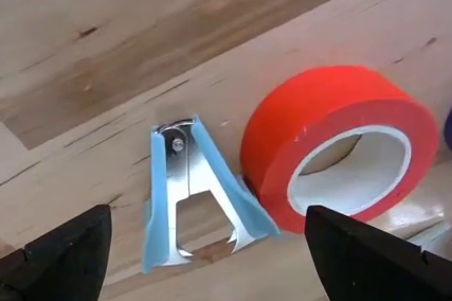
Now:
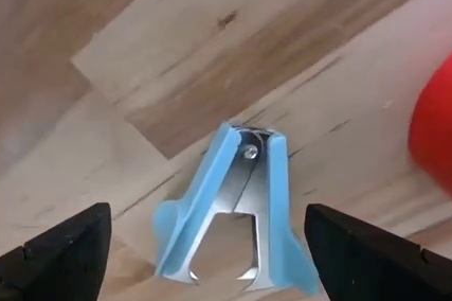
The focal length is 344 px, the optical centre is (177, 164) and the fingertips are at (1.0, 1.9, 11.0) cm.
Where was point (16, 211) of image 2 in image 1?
out of view
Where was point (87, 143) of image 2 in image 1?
out of view
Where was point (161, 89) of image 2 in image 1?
[24, 83]
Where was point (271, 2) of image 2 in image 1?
[129, 23]
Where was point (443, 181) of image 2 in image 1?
[253, 188]
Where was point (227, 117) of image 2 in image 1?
[88, 116]
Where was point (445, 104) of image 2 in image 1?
[262, 128]
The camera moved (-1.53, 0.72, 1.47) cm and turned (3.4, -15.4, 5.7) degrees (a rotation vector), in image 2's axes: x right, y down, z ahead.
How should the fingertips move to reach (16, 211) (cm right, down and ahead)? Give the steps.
Match in image 1: out of view, so can't triangulate
Estimated depth ≈ 13.4 cm
Right of the camera = (x − centre x) × depth ÷ focal length = (16 − 177) × 13.4 ÷ 344 = -6.3 cm
Down from the camera = (y − centre y) × depth ÷ focal length = (211 − 164) × 13.4 ÷ 344 = 1.8 cm
Offset = (right, down, depth) − fingertips = (-6.3, 1.8, 13.4) − (1.0, 1.9, 11.0) = (-7.3, -0.1, 2.4) cm
Between the fingers? no
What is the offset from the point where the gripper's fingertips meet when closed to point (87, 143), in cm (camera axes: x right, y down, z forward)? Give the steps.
Match in image 1: out of view, so can't triangulate
Estimated depth ≈ 11.6 cm
Right of the camera = (x − centre x) × depth ÷ focal length = (87 − 177) × 11.6 ÷ 344 = -3.0 cm
Down from the camera = (y − centre y) × depth ÷ focal length = (143 − 164) × 11.6 ÷ 344 = -0.7 cm
Offset = (right, down, depth) − fingertips = (-3.0, -0.7, 11.6) − (1.0, 1.9, 11.0) = (-4.0, -2.6, 0.6) cm
Between the fingers? no
